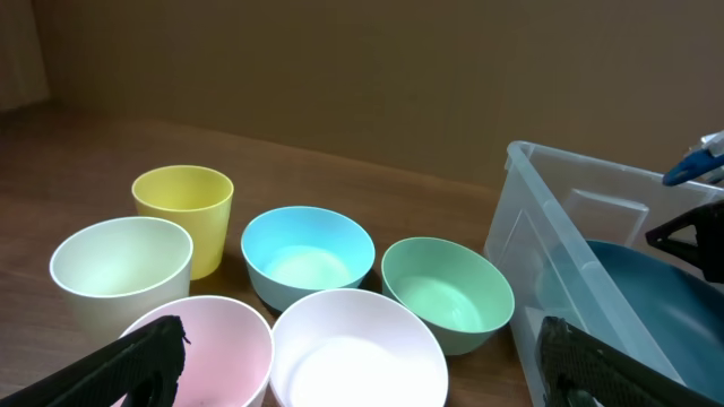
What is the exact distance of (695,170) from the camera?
12.76 inches

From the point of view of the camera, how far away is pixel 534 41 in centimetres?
51.9

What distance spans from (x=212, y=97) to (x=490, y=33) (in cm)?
43.9

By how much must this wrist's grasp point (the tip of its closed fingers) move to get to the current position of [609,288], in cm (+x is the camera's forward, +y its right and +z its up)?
(10.4, 13.6, -1.3)

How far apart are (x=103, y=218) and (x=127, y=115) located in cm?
31.1

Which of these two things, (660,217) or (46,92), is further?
(46,92)

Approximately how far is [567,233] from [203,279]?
30.0cm

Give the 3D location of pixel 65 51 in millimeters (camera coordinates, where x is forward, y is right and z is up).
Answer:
(576, -473, 243)

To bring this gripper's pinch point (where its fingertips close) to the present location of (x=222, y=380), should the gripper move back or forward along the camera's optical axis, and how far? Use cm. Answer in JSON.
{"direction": "forward", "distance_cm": 13.5}

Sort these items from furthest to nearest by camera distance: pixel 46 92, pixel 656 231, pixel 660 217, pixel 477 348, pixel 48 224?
pixel 46 92 → pixel 660 217 → pixel 656 231 → pixel 48 224 → pixel 477 348

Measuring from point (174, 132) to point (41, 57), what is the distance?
0.810ft

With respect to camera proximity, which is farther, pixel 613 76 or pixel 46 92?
pixel 46 92

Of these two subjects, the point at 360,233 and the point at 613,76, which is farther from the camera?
the point at 613,76

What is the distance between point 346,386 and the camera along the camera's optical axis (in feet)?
0.85

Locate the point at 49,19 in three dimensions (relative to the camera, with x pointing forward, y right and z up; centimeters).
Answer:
(55.5, -47.9, 28.2)

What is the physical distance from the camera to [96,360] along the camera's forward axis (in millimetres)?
68

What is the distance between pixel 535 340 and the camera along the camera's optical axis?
11.59 inches

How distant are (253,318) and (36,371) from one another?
0.522ft

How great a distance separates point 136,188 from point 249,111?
0.34 meters

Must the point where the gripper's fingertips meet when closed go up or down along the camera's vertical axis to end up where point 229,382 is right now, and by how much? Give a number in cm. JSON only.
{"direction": "down", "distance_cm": 7.8}

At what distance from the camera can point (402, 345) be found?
27.8 cm

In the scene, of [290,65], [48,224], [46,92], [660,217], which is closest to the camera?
[48,224]

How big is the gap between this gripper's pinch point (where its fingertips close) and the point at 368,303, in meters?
0.20

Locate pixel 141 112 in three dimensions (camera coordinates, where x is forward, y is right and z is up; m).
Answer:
(0.615, -0.373, 0.155)

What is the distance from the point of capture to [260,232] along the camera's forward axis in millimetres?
345

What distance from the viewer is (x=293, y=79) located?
1.874ft

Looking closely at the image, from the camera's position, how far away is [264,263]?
353 millimetres
